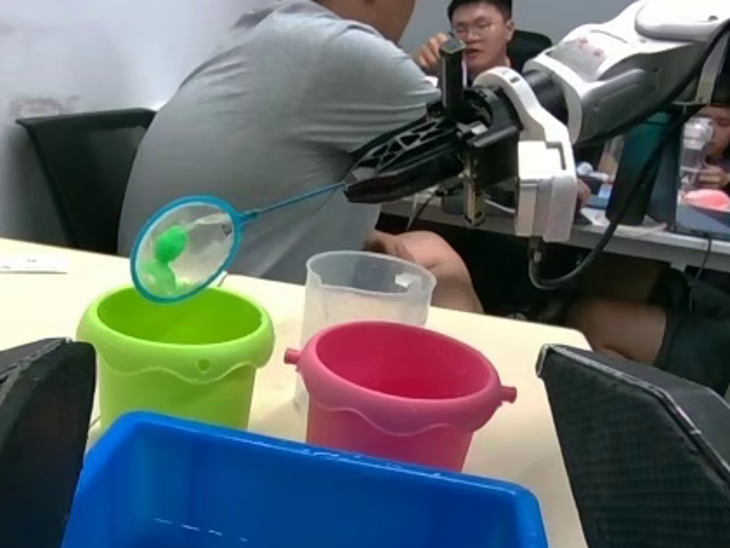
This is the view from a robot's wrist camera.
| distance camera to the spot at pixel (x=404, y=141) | 43.2 cm |
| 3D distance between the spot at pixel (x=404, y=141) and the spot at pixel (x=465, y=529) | 23.4 cm |
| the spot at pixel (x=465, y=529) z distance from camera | 31.1 cm |
